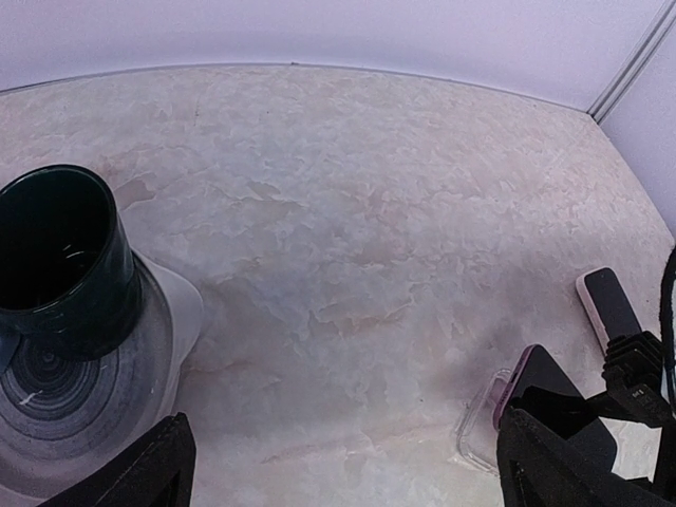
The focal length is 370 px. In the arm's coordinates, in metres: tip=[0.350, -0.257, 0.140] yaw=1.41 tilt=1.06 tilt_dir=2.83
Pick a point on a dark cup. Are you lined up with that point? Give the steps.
Dark cup: at (58, 264)
Where the gripper would land if it went straight down: (287, 456)
Offset right in the picture ≈ -0.161 m
Offset up in the picture ≈ 0.094 m
Picture right, in the arm's axes = (cos(yaw), sin(yaw)) = (cos(1.41), sin(1.41)) = (0.160, 0.987)
Picture up, in the arm's axes = (-sin(yaw), cos(yaw)) = (-0.987, 0.160)
Move = offset right * picture right + offset up * picture up = -0.161 * (0.160, 0.987) + 0.094 * (-0.987, 0.160) = (-0.119, -0.144) m
Goal = tip + move = (0.350, -0.257) + (-0.119, -0.144) = (0.231, -0.401) m
Length of the move = sqrt((-0.119)^2 + (-0.144)^2) = 0.187 m
Lined up (within 0.02 m)? 0.187 >= 0.02, so no
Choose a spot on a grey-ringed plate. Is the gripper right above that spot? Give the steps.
Grey-ringed plate: at (63, 423)
Where the gripper would land if it went straight down: (287, 456)
Offset right in the picture ≈ -0.141 m
Offset up in the picture ≈ -0.001 m
Picture right, in the arm's axes = (cos(yaw), sin(yaw)) = (cos(1.41), sin(1.41)) = (0.160, 0.987)
Picture up, in the arm's axes = (-sin(yaw), cos(yaw)) = (-0.987, 0.160)
Move = offset right * picture right + offset up * picture up = -0.141 * (0.160, 0.987) + (-0.001) * (-0.987, 0.160) = (-0.022, -0.139) m
Goal = tip + move = (0.350, -0.257) + (-0.022, -0.139) = (0.328, -0.396) m
Length of the move = sqrt((-0.022)^2 + (-0.139)^2) = 0.141 m
Lined up (within 0.02 m)? 0.141 >= 0.02, so no
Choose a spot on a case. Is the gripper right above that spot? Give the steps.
Case: at (477, 425)
Where the gripper would land if it went straight down: (287, 456)
Offset right in the picture ≈ 0.134 m
Offset up in the picture ≈ 0.017 m
Picture right, in the arm's axes = (cos(yaw), sin(yaw)) = (cos(1.41), sin(1.41)) = (0.160, 0.987)
Picture up, in the arm's axes = (-sin(yaw), cos(yaw)) = (-0.987, 0.160)
Move = offset right * picture right + offset up * picture up = 0.134 * (0.160, 0.987) + 0.017 * (-0.987, 0.160) = (0.005, 0.135) m
Goal = tip + move = (0.350, -0.257) + (0.005, 0.135) = (0.355, -0.122) m
Length of the move = sqrt(0.005^2 + 0.135^2) = 0.135 m
Lined up (within 0.02 m)? 0.135 >= 0.02, so no
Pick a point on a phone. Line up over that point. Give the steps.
Phone: at (539, 382)
Where the gripper would land if it went straight down: (287, 456)
Offset right in the picture ≈ 0.154 m
Offset up in the picture ≈ 0.034 m
Picture right, in the arm's axes = (cos(yaw), sin(yaw)) = (cos(1.41), sin(1.41)) = (0.160, 0.987)
Picture up, in the arm's axes = (-sin(yaw), cos(yaw)) = (-0.987, 0.160)
Move = offset right * picture right + offset up * picture up = 0.154 * (0.160, 0.987) + 0.034 * (-0.987, 0.160) = (-0.009, 0.157) m
Goal = tip + move = (0.350, -0.257) + (-0.009, 0.157) = (0.341, -0.100) m
Length of the move = sqrt((-0.009)^2 + 0.157^2) = 0.157 m
Lined up to begin with (within 0.02 m)? 0.157 >= 0.02, so no
